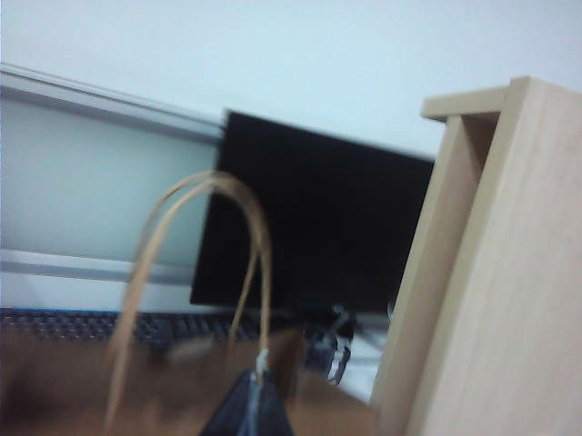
**Which sits in front relative to the camera, the wooden board at x=491, y=273 or the bag handles at x=265, y=272?**
wooden board

**What's the 3D distance the bag handles at x=265, y=272 to the wooden board at x=491, y=273, in millimetres? No need to be exact. Number only.**
500

**Give me the depth of pixel x=442, y=227. Use millimetres. No need to be exact. Number only.**
281

**Which of pixel x=536, y=54 and pixel x=328, y=218 is the camera farther from?**
pixel x=536, y=54

**Which of the two, pixel x=255, y=94 or pixel x=500, y=57, is further from the camera?**
pixel x=500, y=57

**What distance is pixel x=361, y=129 from the camera at, in millimetres? No need to be exact. Number only.**
826

**What's the camera's distance to pixel x=377, y=341, in millimetres? No need to be exact. Number only.**
839

